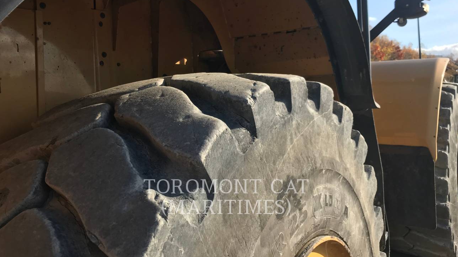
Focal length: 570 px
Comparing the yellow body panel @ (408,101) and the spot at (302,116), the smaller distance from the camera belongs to the spot at (302,116).
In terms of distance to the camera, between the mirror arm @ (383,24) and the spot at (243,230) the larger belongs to the mirror arm @ (383,24).
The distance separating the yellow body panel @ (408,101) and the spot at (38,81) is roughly 8.5ft.
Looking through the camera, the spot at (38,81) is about 9.8ft away.
